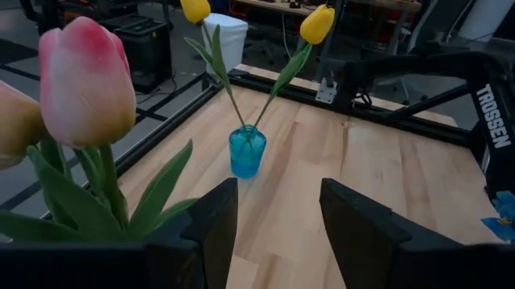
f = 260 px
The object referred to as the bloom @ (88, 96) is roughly 2 in long.
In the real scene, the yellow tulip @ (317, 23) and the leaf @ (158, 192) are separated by 11 in, point to point.
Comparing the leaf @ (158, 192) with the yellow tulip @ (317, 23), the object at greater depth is the yellow tulip.
